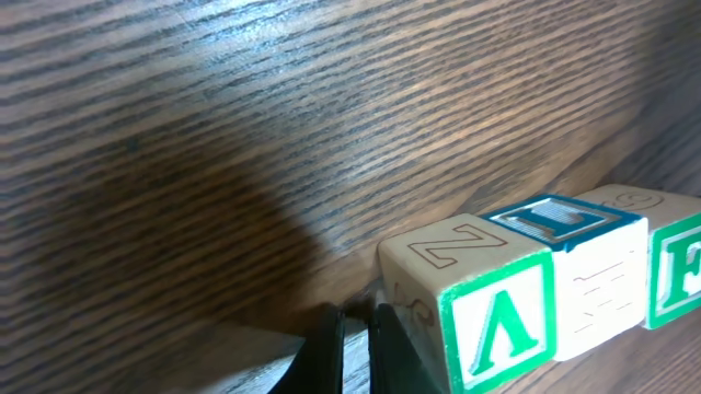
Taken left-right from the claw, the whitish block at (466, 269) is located 2.5 centimeters to the right.
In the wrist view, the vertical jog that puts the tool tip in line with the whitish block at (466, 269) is 2.6 centimeters up.
